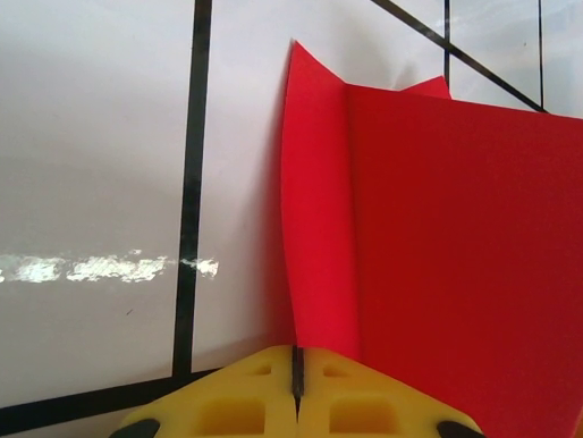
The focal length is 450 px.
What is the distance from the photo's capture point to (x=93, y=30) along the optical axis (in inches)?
2.89

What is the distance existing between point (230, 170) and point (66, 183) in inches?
1.26

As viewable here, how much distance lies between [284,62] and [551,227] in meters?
0.07

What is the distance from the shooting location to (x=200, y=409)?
7.0cm

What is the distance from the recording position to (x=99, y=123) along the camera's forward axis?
74 mm

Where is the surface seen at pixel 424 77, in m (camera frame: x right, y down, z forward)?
(0.044, -0.047, 0.147)

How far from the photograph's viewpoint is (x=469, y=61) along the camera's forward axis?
6.69 inches

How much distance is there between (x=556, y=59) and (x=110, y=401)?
0.904ft

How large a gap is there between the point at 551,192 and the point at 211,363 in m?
0.07

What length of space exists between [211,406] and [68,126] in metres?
0.05

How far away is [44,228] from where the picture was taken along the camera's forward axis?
68 millimetres

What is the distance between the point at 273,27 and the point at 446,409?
0.08 metres

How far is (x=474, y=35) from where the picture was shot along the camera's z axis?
0.573ft

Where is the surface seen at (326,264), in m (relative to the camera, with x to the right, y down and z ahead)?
(0.008, 0.011, 0.108)

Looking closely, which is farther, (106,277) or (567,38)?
(567,38)

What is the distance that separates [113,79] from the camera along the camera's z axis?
0.249ft

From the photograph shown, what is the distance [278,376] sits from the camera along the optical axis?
79 mm

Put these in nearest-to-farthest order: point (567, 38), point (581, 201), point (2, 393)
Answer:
point (2, 393) < point (581, 201) < point (567, 38)

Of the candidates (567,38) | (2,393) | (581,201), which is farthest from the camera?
(567,38)

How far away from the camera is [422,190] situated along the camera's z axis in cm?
10.4

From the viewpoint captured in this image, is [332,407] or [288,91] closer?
[332,407]

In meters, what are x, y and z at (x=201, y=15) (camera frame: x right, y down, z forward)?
(-0.018, -0.041, 0.088)
